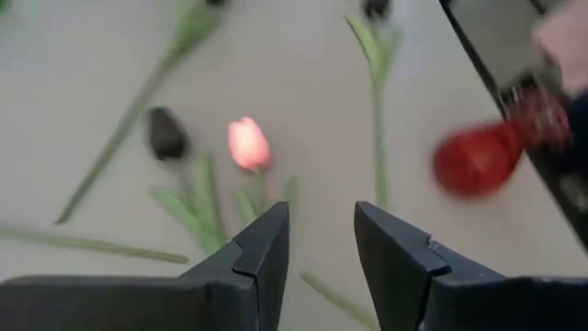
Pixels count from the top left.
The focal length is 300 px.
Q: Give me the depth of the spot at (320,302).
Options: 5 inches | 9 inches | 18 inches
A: 9 inches
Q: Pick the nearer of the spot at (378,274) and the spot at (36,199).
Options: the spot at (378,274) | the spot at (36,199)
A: the spot at (378,274)
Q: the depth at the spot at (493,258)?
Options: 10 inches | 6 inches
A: 10 inches
